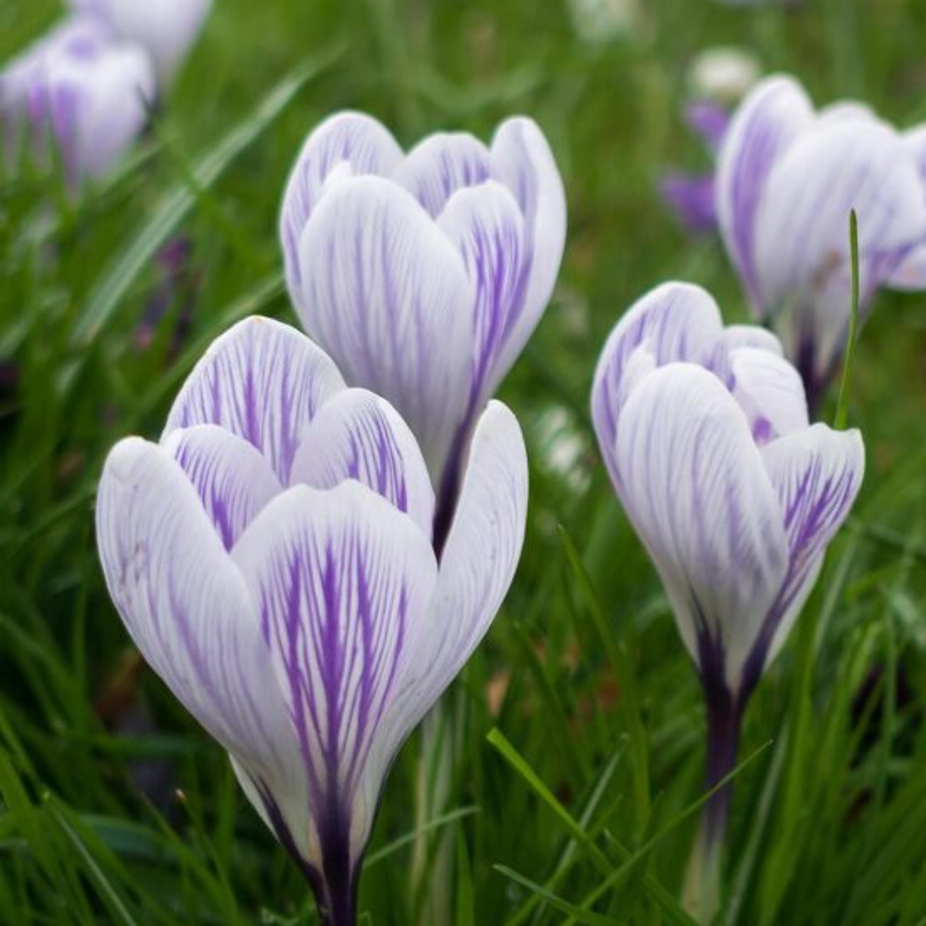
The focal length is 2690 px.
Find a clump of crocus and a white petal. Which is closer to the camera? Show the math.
Clump of crocus: at (308, 601), depth: about 30.8 cm
White petal: at (320, 163), depth: about 36.5 cm
Depths: 30.8 < 36.5
Closer: clump of crocus
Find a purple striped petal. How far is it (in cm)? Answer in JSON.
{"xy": [196, 618], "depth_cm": 30.4}
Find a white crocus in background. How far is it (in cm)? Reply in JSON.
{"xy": [814, 206], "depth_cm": 41.2}
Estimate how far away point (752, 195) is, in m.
0.43
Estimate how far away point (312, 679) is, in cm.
31.4
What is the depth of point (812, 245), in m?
0.41
